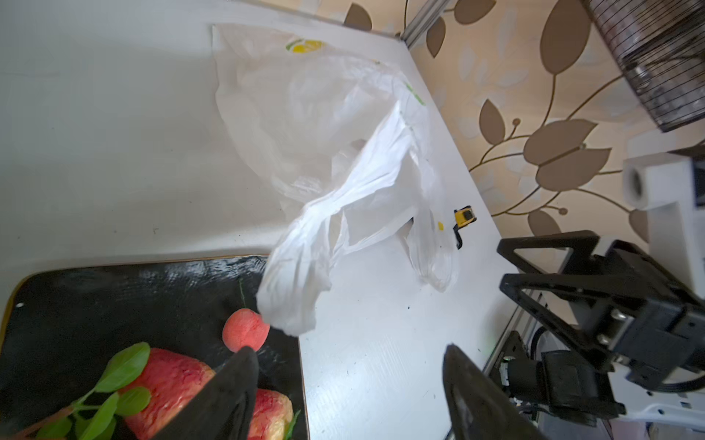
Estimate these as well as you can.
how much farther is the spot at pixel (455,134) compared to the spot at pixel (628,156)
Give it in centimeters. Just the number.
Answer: 22.8
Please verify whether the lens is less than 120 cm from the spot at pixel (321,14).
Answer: yes
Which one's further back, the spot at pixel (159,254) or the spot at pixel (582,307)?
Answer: spot at pixel (159,254)
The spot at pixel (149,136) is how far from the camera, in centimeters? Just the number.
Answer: 26.3
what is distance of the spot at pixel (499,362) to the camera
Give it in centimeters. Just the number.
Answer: 45.8
